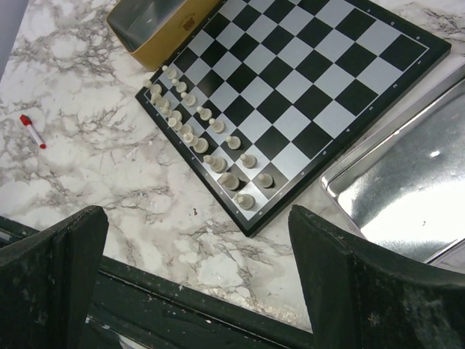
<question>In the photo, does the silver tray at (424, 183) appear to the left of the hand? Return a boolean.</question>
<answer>false</answer>
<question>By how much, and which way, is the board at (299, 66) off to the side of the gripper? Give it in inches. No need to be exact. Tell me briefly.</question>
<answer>For the board at (299, 66): 5 inches to the right.</answer>
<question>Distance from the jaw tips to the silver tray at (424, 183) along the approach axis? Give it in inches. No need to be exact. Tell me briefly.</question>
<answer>4 inches more.</answer>
